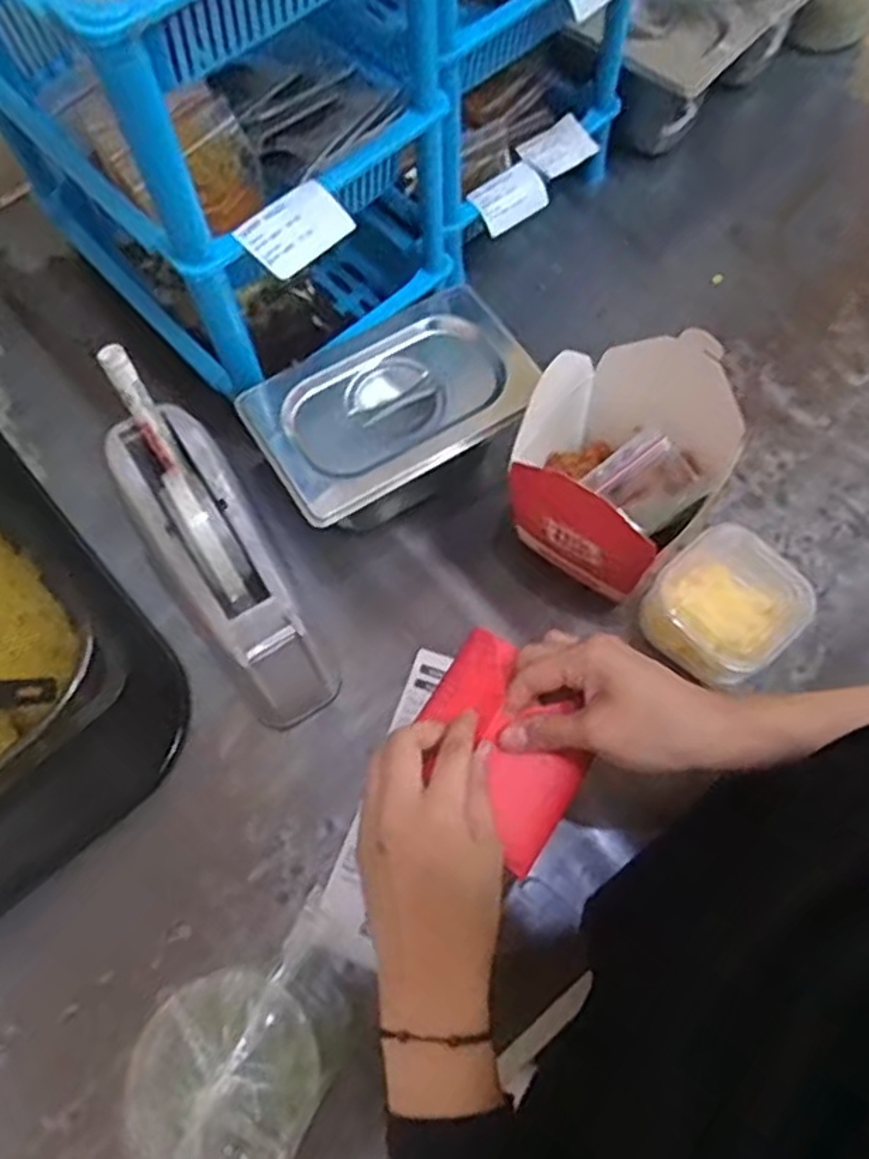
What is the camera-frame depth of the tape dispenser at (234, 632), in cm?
52.4
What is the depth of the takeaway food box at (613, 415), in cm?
51.9
